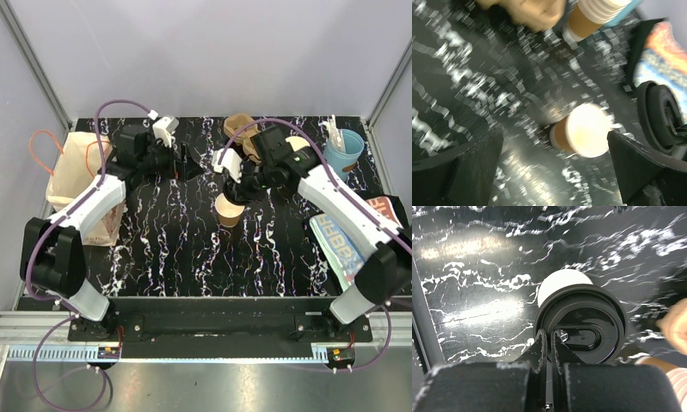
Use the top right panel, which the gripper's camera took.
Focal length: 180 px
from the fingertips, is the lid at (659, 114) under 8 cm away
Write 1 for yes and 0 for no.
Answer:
0
